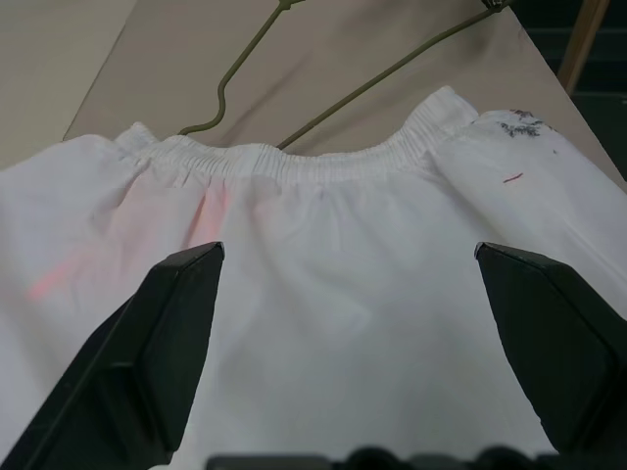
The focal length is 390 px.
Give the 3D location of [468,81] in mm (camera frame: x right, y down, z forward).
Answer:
(105, -104, 255)

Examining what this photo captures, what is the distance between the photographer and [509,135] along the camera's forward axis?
0.198 meters

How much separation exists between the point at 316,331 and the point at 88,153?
18.7cm

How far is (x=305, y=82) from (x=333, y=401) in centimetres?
23.0

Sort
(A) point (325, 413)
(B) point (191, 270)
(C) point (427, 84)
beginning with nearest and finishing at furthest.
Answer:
(B) point (191, 270) → (A) point (325, 413) → (C) point (427, 84)

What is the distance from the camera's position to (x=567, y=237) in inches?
6.43

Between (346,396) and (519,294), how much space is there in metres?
0.092

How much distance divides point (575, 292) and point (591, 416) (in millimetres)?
22

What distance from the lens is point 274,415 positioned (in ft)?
0.504

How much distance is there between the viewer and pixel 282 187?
0.229m

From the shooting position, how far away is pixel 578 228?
16.3 cm

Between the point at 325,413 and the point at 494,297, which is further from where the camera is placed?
the point at 325,413

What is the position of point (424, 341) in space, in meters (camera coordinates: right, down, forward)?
(0.047, 0.044, 0.159)

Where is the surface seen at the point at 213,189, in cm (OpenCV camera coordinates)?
(-6.0, -2.9, 23.3)

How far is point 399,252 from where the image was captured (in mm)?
187

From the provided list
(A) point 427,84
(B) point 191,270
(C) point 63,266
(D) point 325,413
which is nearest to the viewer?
(B) point 191,270

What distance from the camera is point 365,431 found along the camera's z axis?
0.476ft

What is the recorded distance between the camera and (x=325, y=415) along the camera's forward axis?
0.151 metres

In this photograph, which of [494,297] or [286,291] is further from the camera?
[286,291]

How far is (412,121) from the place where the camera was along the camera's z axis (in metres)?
0.230

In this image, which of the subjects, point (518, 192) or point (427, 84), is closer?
point (518, 192)

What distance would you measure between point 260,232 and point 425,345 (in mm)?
104

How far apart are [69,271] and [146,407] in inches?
6.78
